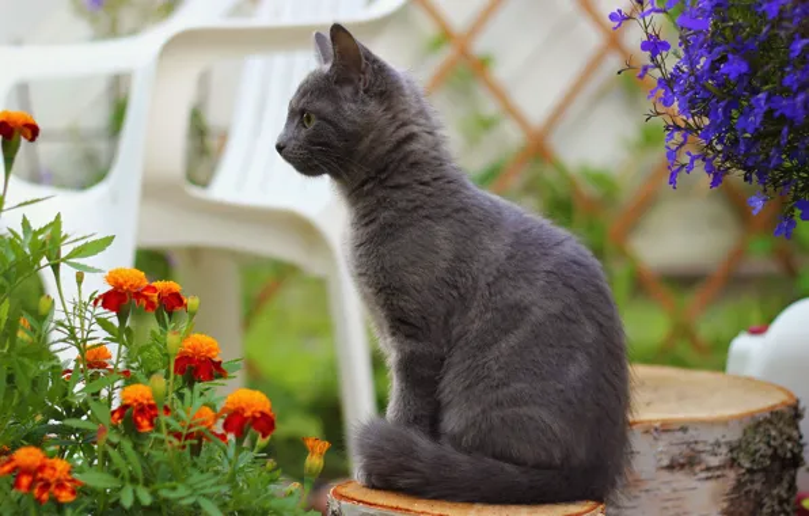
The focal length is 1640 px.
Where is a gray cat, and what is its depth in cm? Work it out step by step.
Position in the image: (464, 306)
Edge pixels: (318, 33), (566, 497)
Size in the image = √((566 - 318)² + (497 - 33)²) = 526 px
Physical size ≈ 36.6 cm
Depth = focal length × physical size / size in the image = 1640 × 36.6 / 526 = 114.1 cm
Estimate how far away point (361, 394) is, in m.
1.664
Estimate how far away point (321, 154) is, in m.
1.172
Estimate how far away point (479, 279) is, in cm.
114.0
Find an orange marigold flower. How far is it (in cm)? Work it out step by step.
Position in the image: (97, 360)
Edge pixels: (63, 371), (126, 370)
Size in the image = √((126 - 63)² + (371 - 370)²) = 63 px
Physical size ≈ 4.1 cm
Depth = focal length × physical size / size in the image = 1640 × 4.1 / 63 = 106.7 cm
